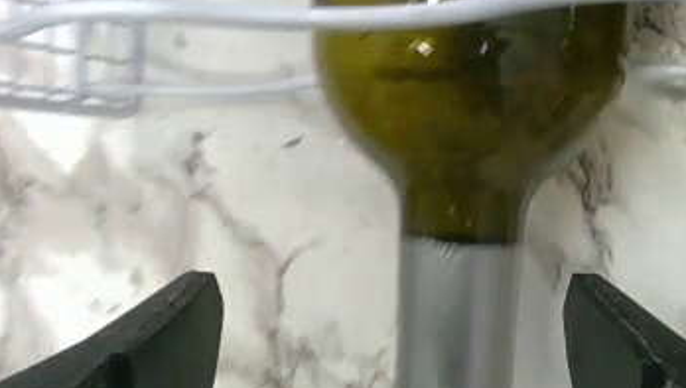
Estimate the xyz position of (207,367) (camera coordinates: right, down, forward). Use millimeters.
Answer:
(-22, 29, 146)

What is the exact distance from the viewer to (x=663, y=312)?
0.223 metres

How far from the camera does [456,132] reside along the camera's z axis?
0.178 metres

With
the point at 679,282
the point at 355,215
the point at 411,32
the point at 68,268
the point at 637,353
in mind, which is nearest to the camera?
the point at 637,353

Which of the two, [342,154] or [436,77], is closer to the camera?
[436,77]

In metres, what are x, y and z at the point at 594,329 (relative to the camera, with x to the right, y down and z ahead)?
(0.037, 0.020, 0.122)

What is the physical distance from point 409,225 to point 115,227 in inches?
5.66

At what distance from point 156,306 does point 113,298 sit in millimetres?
183

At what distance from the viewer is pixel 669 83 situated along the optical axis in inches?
8.76

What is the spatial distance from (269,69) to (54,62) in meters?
0.089

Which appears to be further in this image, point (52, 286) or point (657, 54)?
point (52, 286)

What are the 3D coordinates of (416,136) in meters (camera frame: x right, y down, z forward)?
(0.016, -0.012, 0.181)

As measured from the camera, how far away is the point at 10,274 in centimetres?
32.4

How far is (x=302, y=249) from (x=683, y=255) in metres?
0.114

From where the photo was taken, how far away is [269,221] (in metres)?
0.276

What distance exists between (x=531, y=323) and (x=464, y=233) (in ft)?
0.212

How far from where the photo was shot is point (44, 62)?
1.046 ft

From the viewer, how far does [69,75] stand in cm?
31.3

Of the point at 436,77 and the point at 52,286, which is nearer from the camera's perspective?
the point at 436,77

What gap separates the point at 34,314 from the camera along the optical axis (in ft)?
1.047

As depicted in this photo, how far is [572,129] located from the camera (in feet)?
0.594

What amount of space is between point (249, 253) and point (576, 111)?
13.4 centimetres

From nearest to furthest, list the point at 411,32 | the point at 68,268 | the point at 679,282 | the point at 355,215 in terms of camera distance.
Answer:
the point at 411,32, the point at 679,282, the point at 355,215, the point at 68,268
